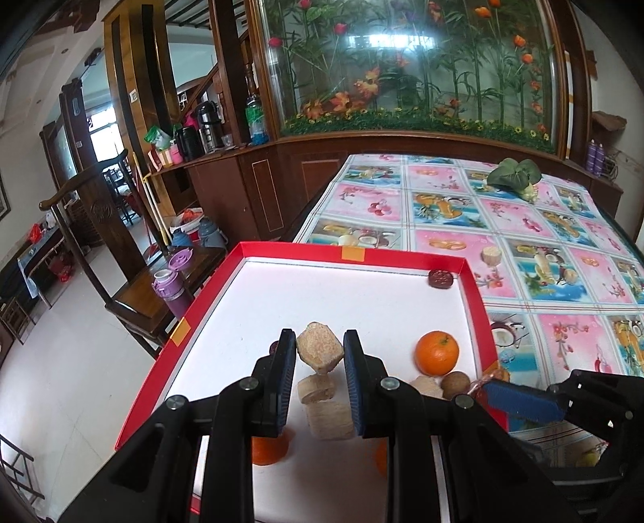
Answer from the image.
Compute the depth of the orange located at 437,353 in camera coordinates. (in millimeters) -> 154
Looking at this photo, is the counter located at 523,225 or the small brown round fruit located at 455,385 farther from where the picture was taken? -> counter
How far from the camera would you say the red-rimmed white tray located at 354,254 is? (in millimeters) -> 262
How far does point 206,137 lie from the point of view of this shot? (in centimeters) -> 139.9
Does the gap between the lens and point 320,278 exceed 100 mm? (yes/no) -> Yes
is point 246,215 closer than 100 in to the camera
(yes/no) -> Yes
